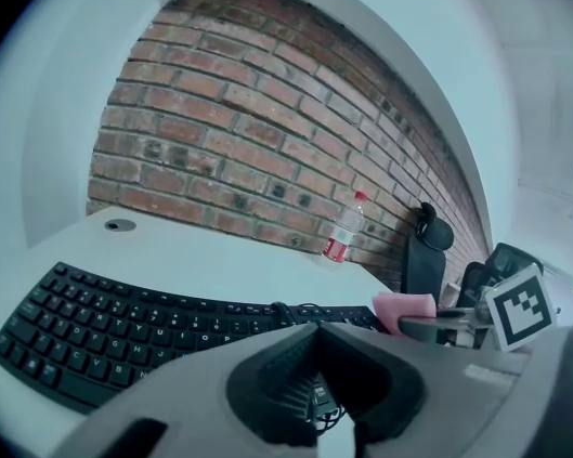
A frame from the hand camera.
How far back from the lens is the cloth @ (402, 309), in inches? Estimated at 7 in.
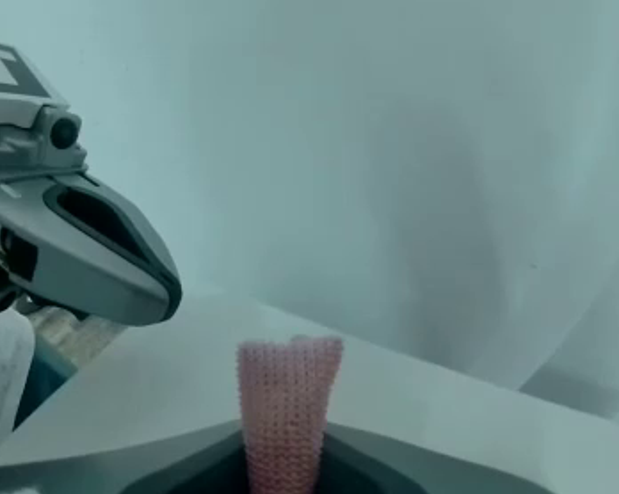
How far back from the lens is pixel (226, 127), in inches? Estimated at 18 in.
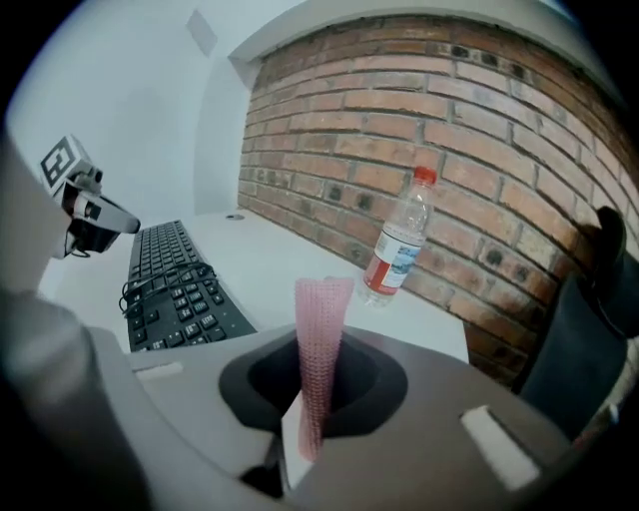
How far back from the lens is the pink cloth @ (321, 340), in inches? Estimated at 3 in.
